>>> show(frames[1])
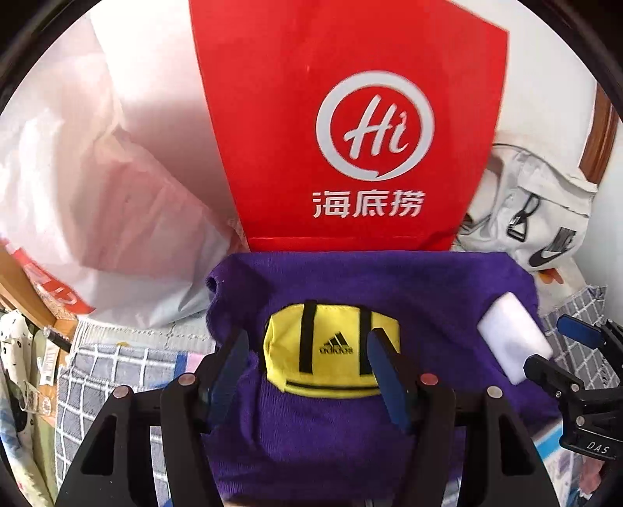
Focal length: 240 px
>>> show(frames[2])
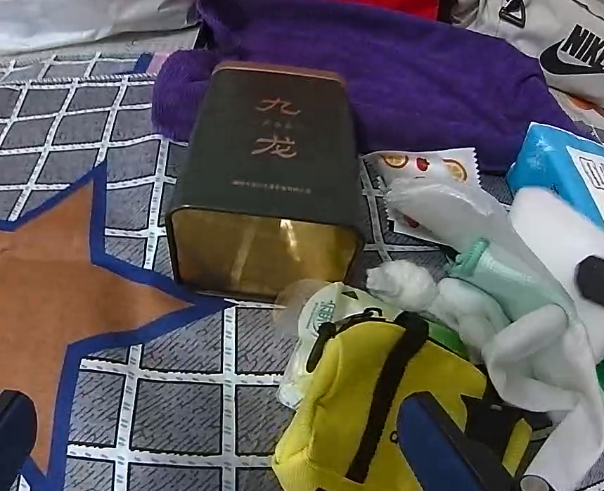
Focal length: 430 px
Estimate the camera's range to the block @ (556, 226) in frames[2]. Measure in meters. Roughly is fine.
0.18m.

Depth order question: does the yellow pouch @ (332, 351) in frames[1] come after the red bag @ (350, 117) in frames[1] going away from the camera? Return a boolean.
True

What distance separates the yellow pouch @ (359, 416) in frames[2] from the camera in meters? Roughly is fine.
0.14m or so.

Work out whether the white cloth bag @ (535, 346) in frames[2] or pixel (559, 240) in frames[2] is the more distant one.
That would be pixel (559, 240) in frames[2].

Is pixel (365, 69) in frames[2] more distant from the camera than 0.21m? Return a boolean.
True

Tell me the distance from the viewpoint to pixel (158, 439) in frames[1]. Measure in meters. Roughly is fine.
That's 0.15m.

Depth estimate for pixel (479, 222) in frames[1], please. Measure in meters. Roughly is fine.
Estimated at 0.23m.

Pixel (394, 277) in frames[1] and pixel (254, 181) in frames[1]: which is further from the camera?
Probably pixel (394, 277) in frames[1].

